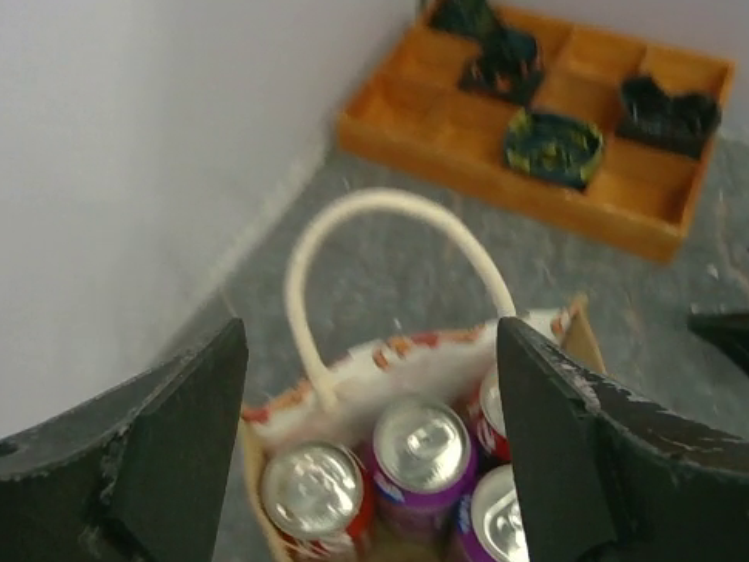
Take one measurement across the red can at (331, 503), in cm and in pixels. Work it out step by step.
Real size: about 5.1 cm
Edges: (278, 530), (365, 487)
Apparent size = sqrt((365 - 278)^2 + (530 - 487)^2) = 97 px
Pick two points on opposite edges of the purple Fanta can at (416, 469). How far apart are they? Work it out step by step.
Real size: about 5.9 cm
Edges: (372, 469), (476, 469)
Apparent size = 476 - 372 = 104 px
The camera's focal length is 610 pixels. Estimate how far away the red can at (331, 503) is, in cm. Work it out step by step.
Depth = focal length * real size / apparent size = 610 * 5.1 / 97 = 32.1 cm
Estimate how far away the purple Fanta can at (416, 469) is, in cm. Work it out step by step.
Depth = focal length * real size / apparent size = 610 * 5.9 / 104 = 34.6 cm
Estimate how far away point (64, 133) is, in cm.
35.7
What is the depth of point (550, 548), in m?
0.100
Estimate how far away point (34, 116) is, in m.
0.337
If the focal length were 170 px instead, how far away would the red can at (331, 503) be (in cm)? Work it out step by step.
Depth = focal length * real size / apparent size = 170 * 5.1 / 97 = 8.9 cm
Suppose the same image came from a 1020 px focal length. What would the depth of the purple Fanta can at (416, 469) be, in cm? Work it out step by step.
Depth = focal length * real size / apparent size = 1020 * 5.9 / 104 = 57.9 cm
